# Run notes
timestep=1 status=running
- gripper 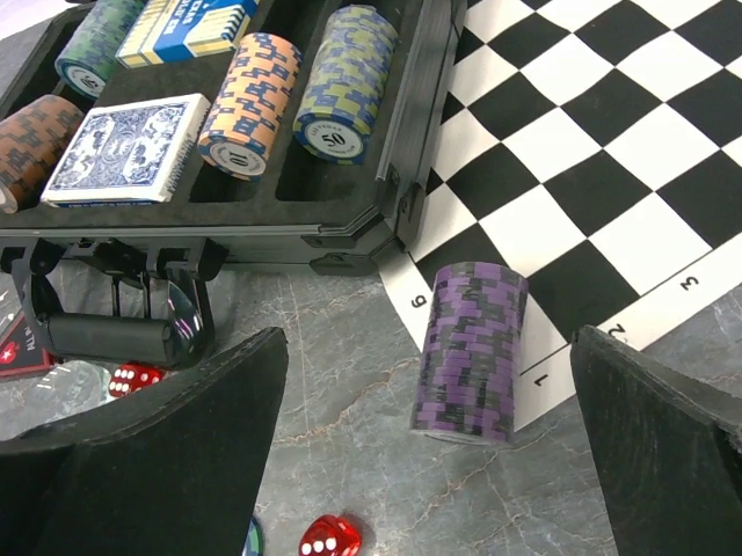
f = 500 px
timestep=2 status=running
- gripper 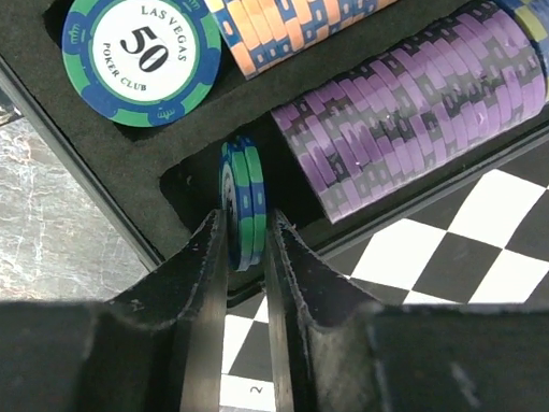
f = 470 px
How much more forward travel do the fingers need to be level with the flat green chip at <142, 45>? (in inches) Around 0.6 in.
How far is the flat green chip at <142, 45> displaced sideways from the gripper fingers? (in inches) Left: 1.0 in.
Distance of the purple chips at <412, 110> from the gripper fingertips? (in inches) Around 2.4 in.
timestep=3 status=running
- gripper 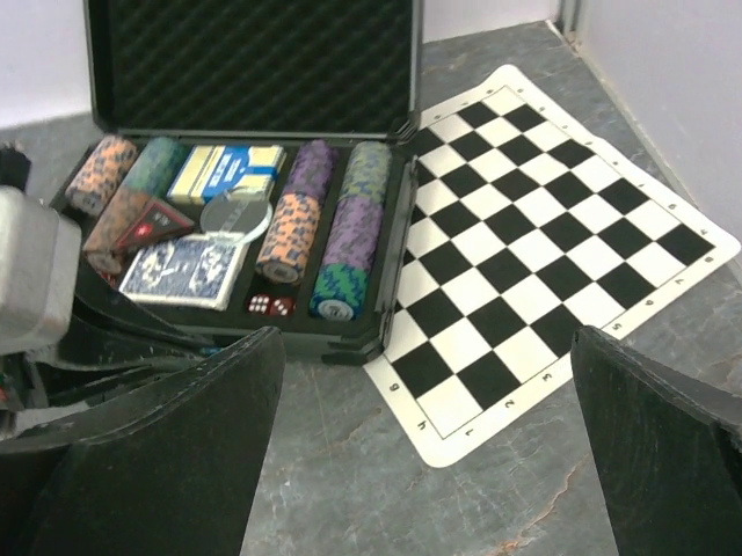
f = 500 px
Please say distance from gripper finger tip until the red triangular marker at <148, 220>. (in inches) Around 14.5 in.
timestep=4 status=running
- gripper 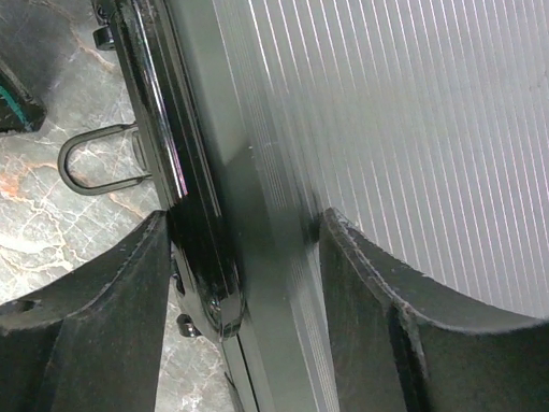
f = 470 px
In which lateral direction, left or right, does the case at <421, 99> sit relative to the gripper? Right.
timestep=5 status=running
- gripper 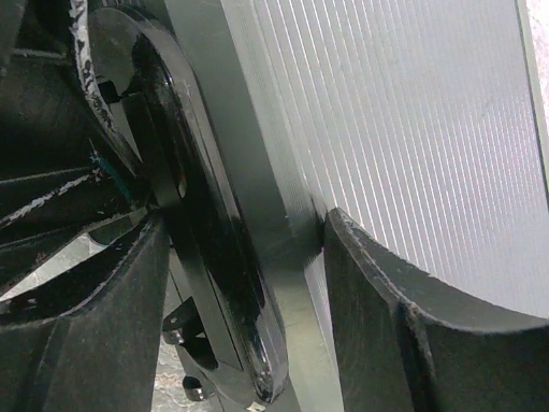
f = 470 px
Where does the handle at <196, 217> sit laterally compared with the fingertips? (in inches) Left: 0.5 in.
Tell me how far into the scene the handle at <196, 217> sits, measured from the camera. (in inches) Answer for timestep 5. Around 5.1 in.
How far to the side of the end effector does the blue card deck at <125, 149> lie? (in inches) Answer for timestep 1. Left: 6.6 in.
